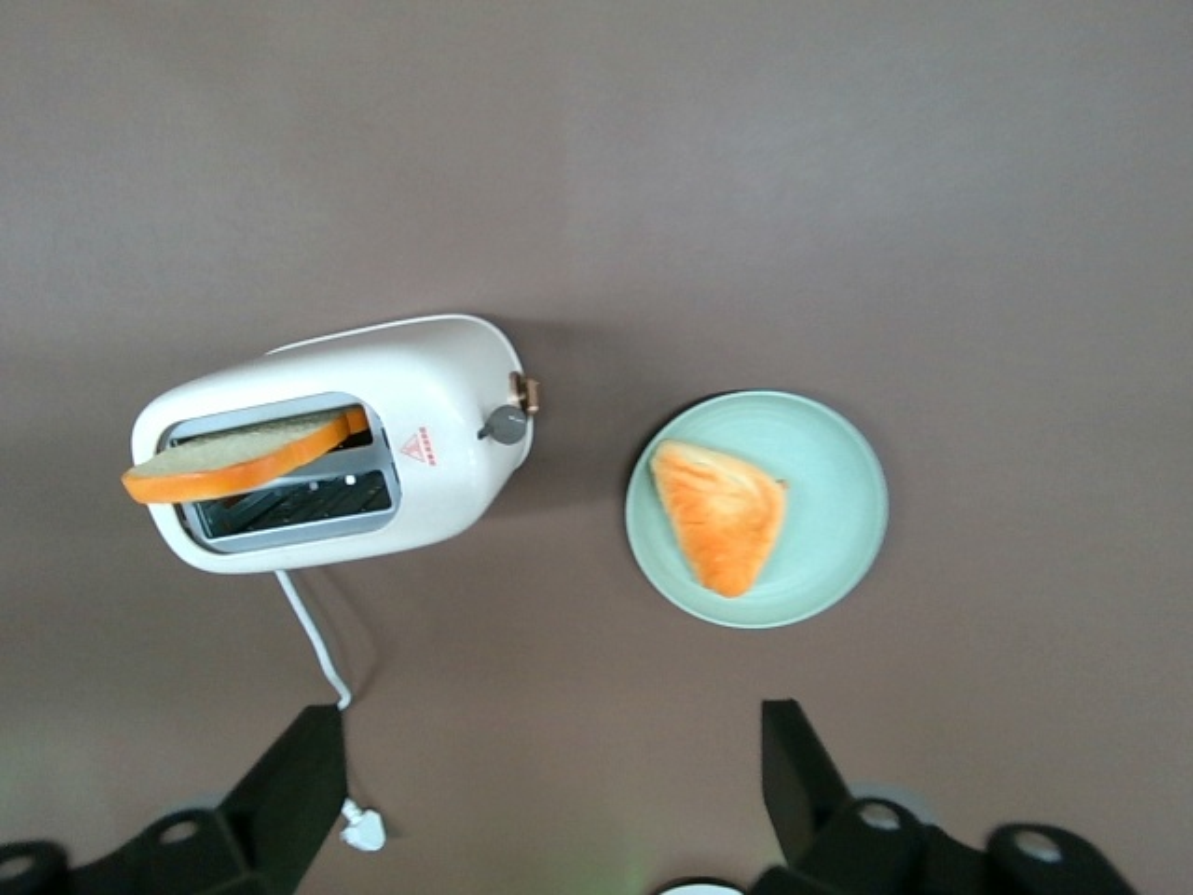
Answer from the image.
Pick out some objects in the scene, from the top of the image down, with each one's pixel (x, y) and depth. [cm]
1. white toaster: [448, 401]; 42.1 cm
2. bread slice: [243, 459]; 37.8 cm
3. bread slice: [726, 513]; 54.0 cm
4. light green plate: [836, 524]; 57.7 cm

